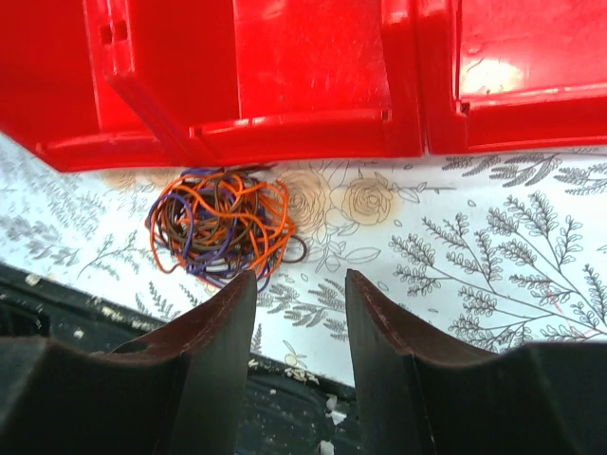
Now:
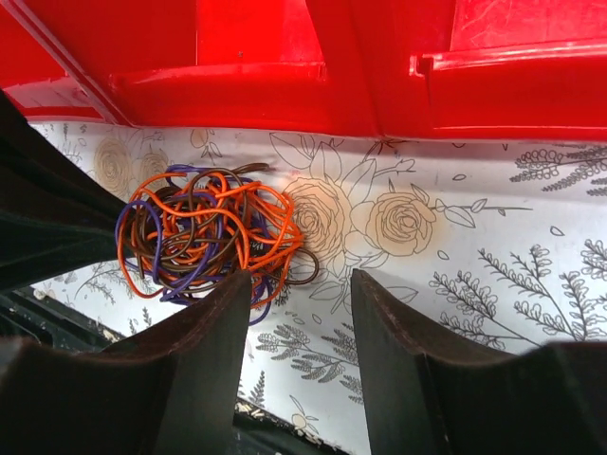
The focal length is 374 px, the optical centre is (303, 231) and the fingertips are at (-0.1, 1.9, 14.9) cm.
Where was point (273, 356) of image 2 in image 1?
[269, 311]
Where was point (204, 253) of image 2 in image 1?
[223, 237]
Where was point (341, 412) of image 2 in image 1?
[325, 348]
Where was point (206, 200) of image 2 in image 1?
[222, 194]
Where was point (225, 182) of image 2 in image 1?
[241, 182]
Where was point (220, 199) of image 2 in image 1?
[238, 196]
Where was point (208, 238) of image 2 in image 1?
[226, 224]
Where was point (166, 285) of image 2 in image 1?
[191, 262]
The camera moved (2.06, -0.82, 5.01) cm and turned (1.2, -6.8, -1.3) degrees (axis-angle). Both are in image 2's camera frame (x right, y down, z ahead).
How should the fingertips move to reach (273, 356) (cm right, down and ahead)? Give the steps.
In image 1: (269, 311)
Lens distortion: small
With the camera's turn undone = (269, 311) rotated by (-1.2, 6.8, 1.3) degrees = (312, 319)
Disparity in x = 312 - 273 = 39 px
Pixels from centre = 312 - 303 = 9 px
Depth = (focal length × move right - pixels from centre × move ahead) / disparity = (374 × 2.06 - 9 × 5.01) / 39 = (770.44 - 45.09) / 39 = 725.35 / 39 = 18.6 cm
Right of the camera = (x - centre x) × depth / focal length = (273 - 303) × 18.6 / 374 = -1.5 cm
Down from the camera = (y - centre y) × depth / focal length = (356 - 231) × 18.6 / 374 = 6.2 cm
Offset = (right, down, depth) - fingertips = (-1.5, 6.2, 18.6) - (-0.1, 1.9, 14.9) = (-1.4, 4.3, 3.7) cm
Between the fingers? no
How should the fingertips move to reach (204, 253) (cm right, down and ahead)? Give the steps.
In image 1: (223, 237)
Lens distortion: small
With the camera's turn undone = (223, 237) rotated by (-1.2, 6.8, 1.3) degrees = (268, 243)
Disparity in x = 268 - 204 = 64 px
Pixels from centre = 268 - 303 = -35 px
Depth = (focal length × move right - pixels from centre × move ahead) / disparity = (374 × 2.06 - (-35) × 5.01) / 64 = (770.44 - (-175.35)) / 64 = 945.79 / 64 = 14.8 cm
Right of the camera = (x - centre x) × depth / focal length = (204 - 303) × 14.8 / 374 = -3.9 cm
Down from the camera = (y - centre y) × depth / focal length = (253 - 231) × 14.8 / 374 = 0.9 cm
Offset = (right, down, depth) - fingertips = (-3.9, 0.9, 14.8) - (-0.1, 1.9, 14.9) = (-3.8, -1.0, -0.1) cm
Between the fingers? maybe
